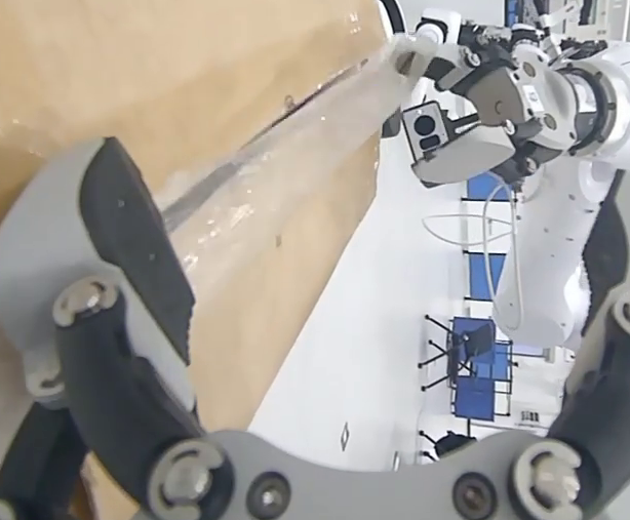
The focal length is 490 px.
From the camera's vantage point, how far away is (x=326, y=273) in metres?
0.314

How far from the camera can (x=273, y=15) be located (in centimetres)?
19.6

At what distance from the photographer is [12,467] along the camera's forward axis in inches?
3.37

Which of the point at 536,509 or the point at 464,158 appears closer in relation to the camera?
the point at 536,509

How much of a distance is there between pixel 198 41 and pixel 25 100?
63mm

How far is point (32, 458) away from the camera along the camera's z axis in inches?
3.38

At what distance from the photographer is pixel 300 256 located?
0.270m

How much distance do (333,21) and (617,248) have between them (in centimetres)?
21.4

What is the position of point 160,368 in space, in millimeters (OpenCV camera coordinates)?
(-25, 17, 89)

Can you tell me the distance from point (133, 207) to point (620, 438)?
9.4cm

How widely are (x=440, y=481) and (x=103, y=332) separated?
53 mm

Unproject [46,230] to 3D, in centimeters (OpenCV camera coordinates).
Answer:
(-4.7, -0.5, 9.1)

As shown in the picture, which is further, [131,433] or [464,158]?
[464,158]

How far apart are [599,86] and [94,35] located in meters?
0.321

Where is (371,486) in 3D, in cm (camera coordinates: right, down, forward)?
(0.7, 2.8, 6.7)

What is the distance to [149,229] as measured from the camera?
0.353 feet

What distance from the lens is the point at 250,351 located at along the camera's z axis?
22.8 cm

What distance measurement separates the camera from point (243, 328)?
0.218 metres

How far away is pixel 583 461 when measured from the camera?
0.216 ft

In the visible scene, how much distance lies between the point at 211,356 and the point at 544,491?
149mm
